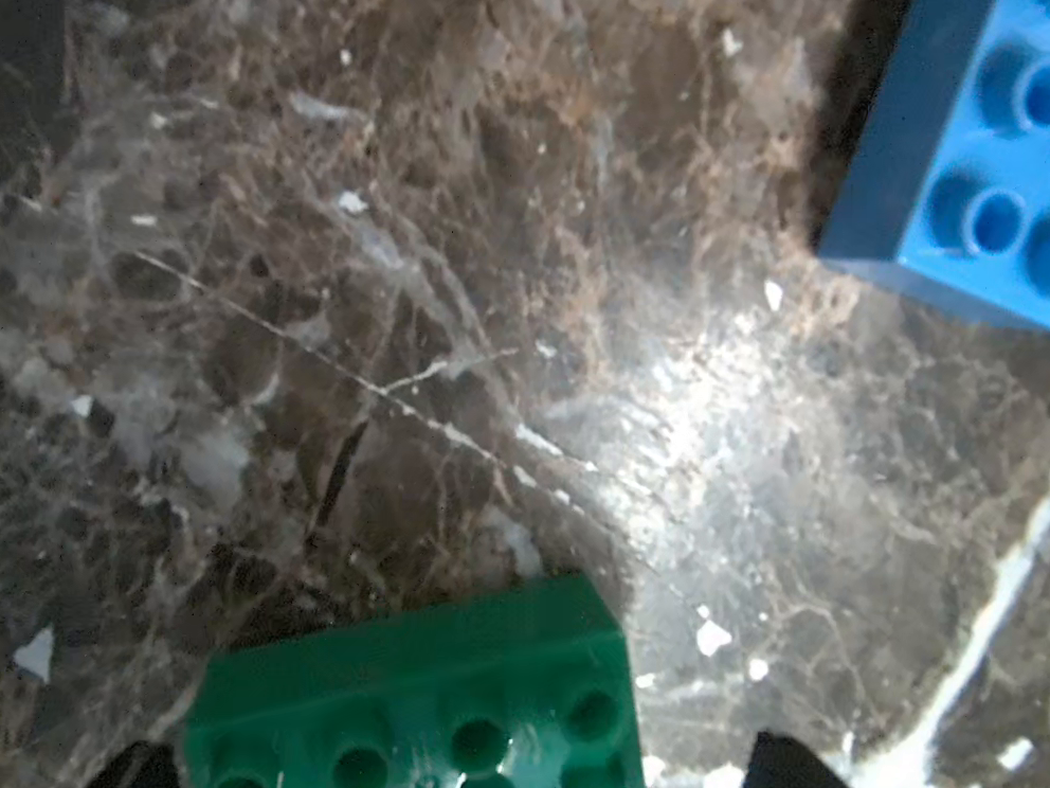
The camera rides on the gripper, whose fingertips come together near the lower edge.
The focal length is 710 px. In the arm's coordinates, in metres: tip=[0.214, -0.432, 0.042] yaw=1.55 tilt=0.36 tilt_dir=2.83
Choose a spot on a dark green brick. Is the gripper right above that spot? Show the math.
Dark green brick: at (414, 776)
Where the gripper would land: (449, 745)
Error right in the image ≈ -0.005 m
Error up in the image ≈ -0.005 m
Image right, in the arm's axes = (cos(yaw), sin(yaw)) = (cos(1.55), sin(1.55)) = (0.021, 1.000)
Image up, in the arm's axes = (-sin(yaw), cos(yaw)) = (-1.000, 0.021)
Move = error right × image right + error up × image up = -0.005 × (0.021, 1.000) + (-0.005) × (-1.000, 0.021) = (0.005, -0.005) m
Target = tip + move = (0.214, -0.432) + (0.005, -0.005) = (0.219, -0.437) m
Distance to move = √(0.005² + (-0.005)²) = 0.007 m
Lined up (within 0.02 m)? 0.007 < 0.02, so yes
